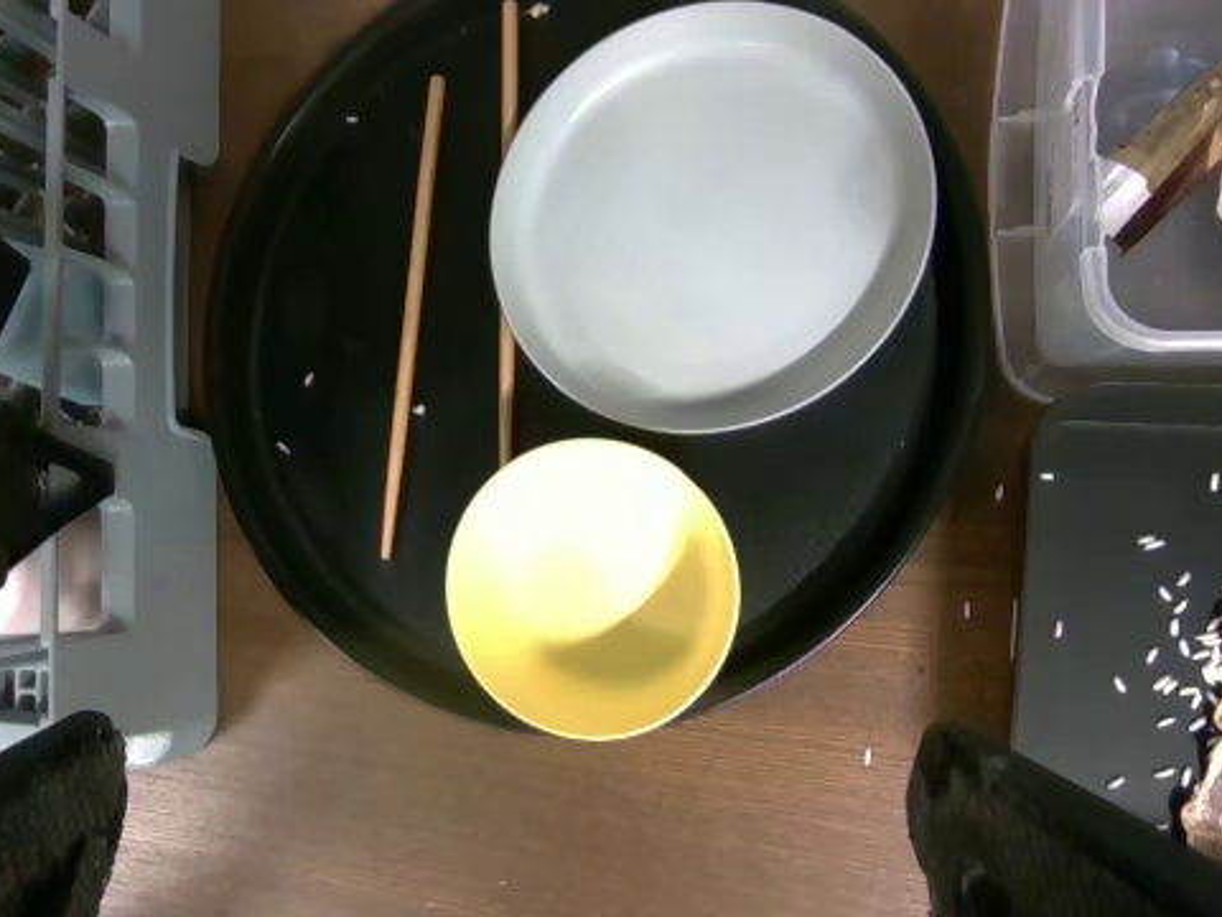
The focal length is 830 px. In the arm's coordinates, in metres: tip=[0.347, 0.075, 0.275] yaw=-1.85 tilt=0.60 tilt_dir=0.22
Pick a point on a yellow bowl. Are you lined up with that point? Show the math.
Yellow bowl: at (594, 587)
Going straight down, the gripper lands at: (708, 595)
Error right in the image ≈ -0.052 m
Error up in the image ≈ 0.001 m
Image right, in the arm's axes = (cos(yaw), sin(yaw)) = (cos(-1.85), sin(-1.85)) = (-0.276, -0.961)
Image up, in the arm's axes = (-sin(yaw), cos(yaw)) = (0.961, -0.276)
Move = error right × image right + error up × image up = -0.052 × (-0.276, -0.961) + 0.001 × (0.961, -0.276) = (0.015, 0.050) m
Target = tip + move = (0.347, 0.075) + (0.015, 0.050) = (0.362, 0.125) m
Length of the move = √(0.015² + 0.050²) = 0.052 m
Lined up (within 0.02 m)? 0.052 ≥ 0.02, so no
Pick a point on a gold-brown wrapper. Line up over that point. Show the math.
Gold-brown wrapper: at (1195, 128)
Going straight down, the gripper lands at: (708, 595)
Error right in the image ≈ 0.174 m
Error up in the image ≈ 0.172 m
Image right, in the arm's axes = (cos(yaw), sin(yaw)) = (cos(-1.85), sin(-1.85)) = (-0.276, -0.961)
Image up, in the arm's axes = (-sin(yaw), cos(yaw)) = (0.961, -0.276)
Move = error right × image right + error up × image up = 0.174 × (-0.276, -0.961) + 0.172 × (0.961, -0.276) = (0.117, -0.215) m
Target = tip + move = (0.347, 0.075) + (0.117, -0.215) = (0.464, -0.140) m
Length of the move = √(0.117² + (-0.215)²) = 0.245 m
Lined up already (within 0.02 m)? 0.245 ≥ 0.02, so no
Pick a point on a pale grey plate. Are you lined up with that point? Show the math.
Pale grey plate: at (711, 215)
Going straight down, the gripper lands at: (708, 595)
Error right in the image ≈ 0.002 m
Error up in the image ≈ 0.167 m
Image right, in the arm's axes = (cos(yaw), sin(yaw)) = (cos(-1.85), sin(-1.85)) = (-0.276, -0.961)
Image up, in the arm's axes = (-sin(yaw), cos(yaw)) = (0.961, -0.276)
Move = error right × image right + error up × image up = 0.002 × (-0.276, -0.961) + 0.167 × (0.961, -0.276) = (0.160, -0.048) m
Target = tip + move = (0.347, 0.075) + (0.160, -0.048) = (0.507, 0.027) m
Length of the move = √(0.160² + (-0.048)²) = 0.167 m
Lined up (within 0.02 m)? 0.167 ≥ 0.02, so no
